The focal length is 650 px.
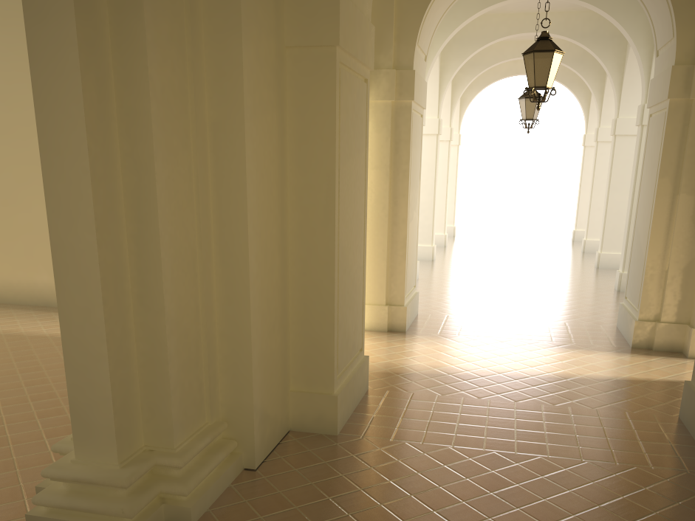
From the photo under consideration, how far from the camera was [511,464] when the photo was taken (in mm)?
5664

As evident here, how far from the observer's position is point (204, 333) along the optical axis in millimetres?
5201

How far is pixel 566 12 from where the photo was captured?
17.9 meters

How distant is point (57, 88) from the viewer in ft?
13.8

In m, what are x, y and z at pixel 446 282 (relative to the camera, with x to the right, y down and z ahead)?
(2.38, 0.53, 15.64)

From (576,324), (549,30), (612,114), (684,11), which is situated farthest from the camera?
(612,114)

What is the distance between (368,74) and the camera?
23.6 ft

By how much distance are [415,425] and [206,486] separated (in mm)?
2493

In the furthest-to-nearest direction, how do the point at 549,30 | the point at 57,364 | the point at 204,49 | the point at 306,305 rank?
the point at 549,30 → the point at 57,364 → the point at 306,305 → the point at 204,49

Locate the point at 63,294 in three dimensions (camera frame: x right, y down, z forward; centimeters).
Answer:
(-192, 23, 440)

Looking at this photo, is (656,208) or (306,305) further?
(656,208)

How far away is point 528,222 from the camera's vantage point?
35.4 metres

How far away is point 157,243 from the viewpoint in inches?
180

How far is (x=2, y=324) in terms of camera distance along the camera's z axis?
35.4 feet

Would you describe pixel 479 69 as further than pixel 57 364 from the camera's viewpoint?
Yes

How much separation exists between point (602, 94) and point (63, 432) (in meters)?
20.0

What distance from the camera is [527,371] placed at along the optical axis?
851 cm

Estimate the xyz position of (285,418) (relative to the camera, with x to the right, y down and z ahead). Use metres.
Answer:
(-0.62, 1.55, 6.25)

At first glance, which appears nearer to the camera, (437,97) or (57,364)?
(57,364)

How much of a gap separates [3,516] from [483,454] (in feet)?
13.3

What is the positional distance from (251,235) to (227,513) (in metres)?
2.20

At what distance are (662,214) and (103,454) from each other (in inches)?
329

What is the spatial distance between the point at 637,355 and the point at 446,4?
6188 millimetres
